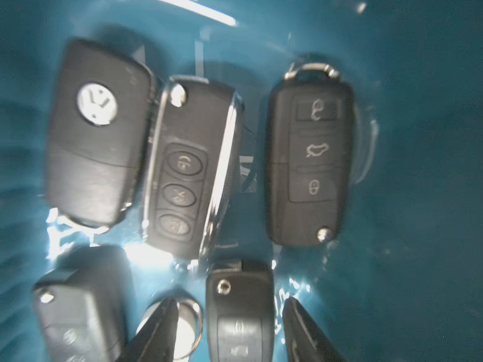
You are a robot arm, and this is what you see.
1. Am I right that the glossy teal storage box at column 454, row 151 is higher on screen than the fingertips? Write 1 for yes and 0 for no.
1.
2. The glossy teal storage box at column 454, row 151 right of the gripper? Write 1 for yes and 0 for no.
1
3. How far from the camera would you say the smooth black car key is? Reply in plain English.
Seen from the camera, the smooth black car key lies at a depth of 10 cm.
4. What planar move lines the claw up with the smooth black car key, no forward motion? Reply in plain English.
Centering the claw on the smooth black car key means moving it 1 cm to the right and 1 cm down.
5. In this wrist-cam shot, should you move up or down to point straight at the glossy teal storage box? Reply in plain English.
Going by the hand-eye camera, the hand must shift toward the glossy teal storage box up.
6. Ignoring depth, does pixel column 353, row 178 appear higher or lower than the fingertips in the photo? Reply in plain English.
In the photo, pixel column 353, row 178 appears higher than the fingertips.
